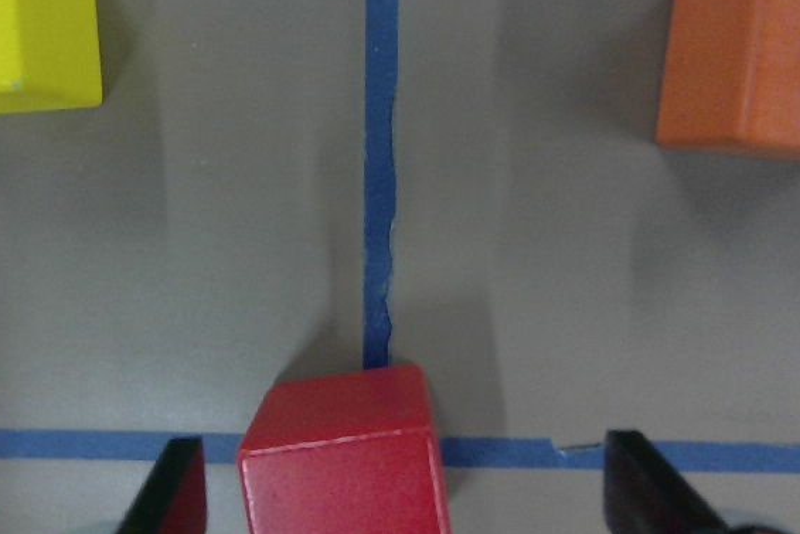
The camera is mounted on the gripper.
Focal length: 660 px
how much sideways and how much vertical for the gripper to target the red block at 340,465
1.4 cm to the left, 0.4 cm down.
